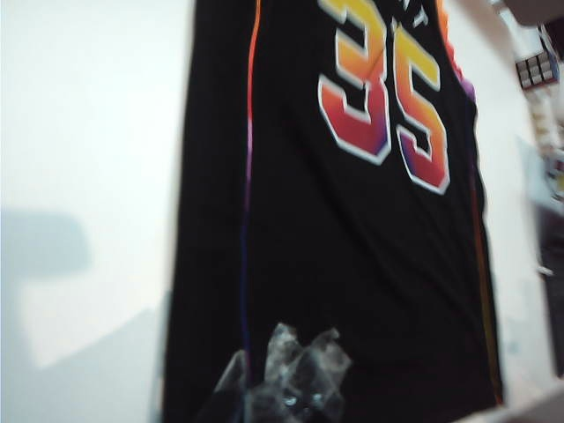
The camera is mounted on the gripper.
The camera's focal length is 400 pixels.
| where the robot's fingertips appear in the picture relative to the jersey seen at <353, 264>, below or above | below |
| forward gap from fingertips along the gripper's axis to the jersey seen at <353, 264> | 0.174 meters |
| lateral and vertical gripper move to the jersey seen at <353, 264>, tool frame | 0.055 meters to the right, 0.097 meters down |
